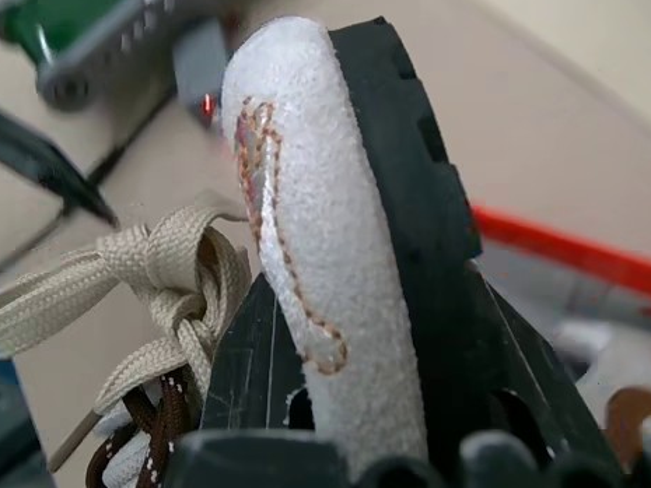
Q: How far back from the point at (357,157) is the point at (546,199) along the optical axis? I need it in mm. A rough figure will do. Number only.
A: 221
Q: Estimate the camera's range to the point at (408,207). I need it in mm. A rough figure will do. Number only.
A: 69
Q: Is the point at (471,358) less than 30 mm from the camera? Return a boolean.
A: false
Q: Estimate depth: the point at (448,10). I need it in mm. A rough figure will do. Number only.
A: 352
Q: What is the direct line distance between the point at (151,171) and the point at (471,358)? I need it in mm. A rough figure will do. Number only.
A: 331
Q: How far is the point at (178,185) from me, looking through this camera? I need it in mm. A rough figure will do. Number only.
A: 353
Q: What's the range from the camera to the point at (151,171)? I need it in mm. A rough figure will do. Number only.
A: 364
